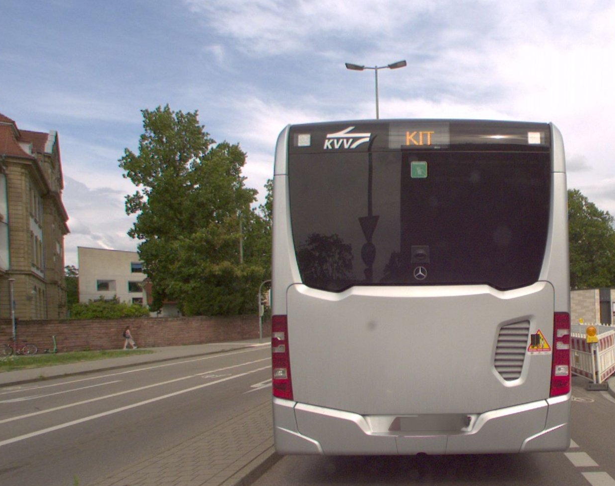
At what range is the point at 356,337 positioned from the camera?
3.95 metres

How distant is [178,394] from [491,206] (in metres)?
10.2

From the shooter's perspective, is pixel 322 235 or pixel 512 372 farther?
pixel 322 235

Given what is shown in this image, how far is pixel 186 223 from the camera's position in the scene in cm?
5129

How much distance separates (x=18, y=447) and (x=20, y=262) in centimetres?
4402

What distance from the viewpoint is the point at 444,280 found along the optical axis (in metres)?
3.78

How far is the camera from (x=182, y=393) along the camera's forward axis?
12.3m

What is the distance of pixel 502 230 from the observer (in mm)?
3768

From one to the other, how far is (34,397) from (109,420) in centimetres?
615

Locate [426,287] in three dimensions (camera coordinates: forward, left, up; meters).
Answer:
(3.81, -0.96, -0.34)

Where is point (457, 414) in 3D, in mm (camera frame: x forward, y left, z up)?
(3610, -1183, -1347)

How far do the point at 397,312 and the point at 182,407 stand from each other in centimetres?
738

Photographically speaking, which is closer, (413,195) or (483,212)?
(483,212)

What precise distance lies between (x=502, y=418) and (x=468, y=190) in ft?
6.09

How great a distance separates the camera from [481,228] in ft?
12.4

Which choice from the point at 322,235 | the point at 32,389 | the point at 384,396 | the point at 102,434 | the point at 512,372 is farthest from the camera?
the point at 32,389

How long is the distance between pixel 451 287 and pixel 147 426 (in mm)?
6208

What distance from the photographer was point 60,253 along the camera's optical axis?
7218cm

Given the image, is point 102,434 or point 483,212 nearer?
point 483,212

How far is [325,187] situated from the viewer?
13.6ft

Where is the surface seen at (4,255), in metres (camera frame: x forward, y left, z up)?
(47.67, 22.94, -1.47)

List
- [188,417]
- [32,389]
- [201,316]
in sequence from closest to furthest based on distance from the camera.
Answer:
[188,417], [32,389], [201,316]

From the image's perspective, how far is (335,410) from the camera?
3.86 meters
